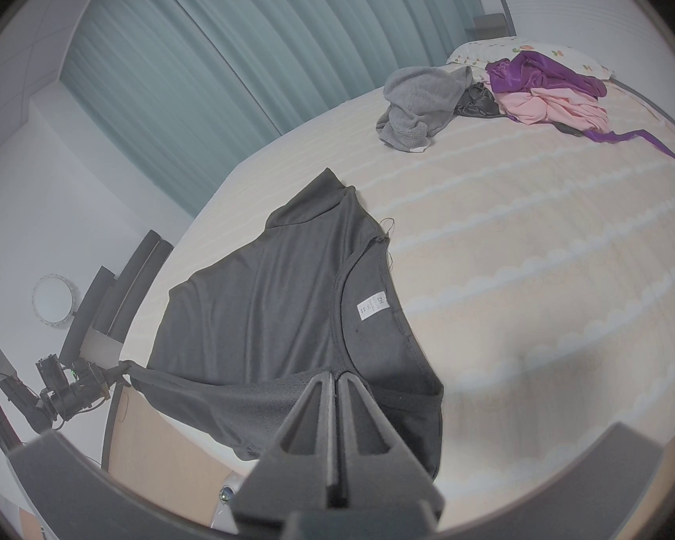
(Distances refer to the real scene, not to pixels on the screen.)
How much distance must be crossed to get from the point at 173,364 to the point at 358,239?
16.10 inches

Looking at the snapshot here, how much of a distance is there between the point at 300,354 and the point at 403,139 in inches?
15.03

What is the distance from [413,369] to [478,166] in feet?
0.93

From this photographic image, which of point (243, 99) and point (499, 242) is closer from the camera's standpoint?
point (499, 242)

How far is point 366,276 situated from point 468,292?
10.6cm

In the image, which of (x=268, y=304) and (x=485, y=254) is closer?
(x=485, y=254)

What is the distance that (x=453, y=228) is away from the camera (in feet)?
0.69

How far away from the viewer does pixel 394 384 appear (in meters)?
0.15

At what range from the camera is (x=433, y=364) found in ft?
0.49

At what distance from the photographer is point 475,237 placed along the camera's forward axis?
0.631 feet

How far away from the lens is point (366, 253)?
244mm

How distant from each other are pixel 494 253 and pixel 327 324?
0.611ft

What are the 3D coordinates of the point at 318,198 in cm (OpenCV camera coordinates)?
(-3.3, -12.7, 35.1)

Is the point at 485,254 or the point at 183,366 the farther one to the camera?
the point at 183,366

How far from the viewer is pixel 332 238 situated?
27.2 centimetres

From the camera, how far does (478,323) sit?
15.0cm

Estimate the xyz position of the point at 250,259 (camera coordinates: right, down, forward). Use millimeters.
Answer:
(-165, -21, 366)

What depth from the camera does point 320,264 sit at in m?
0.27

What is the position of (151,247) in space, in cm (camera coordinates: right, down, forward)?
(-197.6, -24.4, 168.6)

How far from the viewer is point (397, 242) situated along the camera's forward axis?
0.781 feet

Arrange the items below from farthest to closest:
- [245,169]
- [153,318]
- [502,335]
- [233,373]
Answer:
[245,169], [153,318], [233,373], [502,335]

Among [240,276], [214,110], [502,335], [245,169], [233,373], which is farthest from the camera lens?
[214,110]

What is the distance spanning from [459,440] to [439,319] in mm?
100
